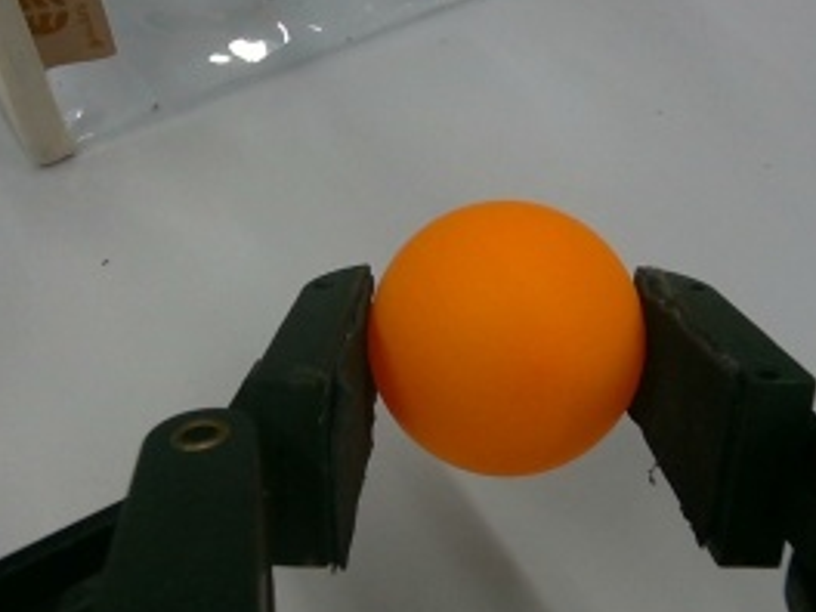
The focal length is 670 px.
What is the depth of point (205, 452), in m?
0.062
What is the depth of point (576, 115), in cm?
21.0
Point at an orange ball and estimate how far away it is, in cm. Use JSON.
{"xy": [505, 344], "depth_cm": 7.0}
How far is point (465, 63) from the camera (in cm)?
21.8
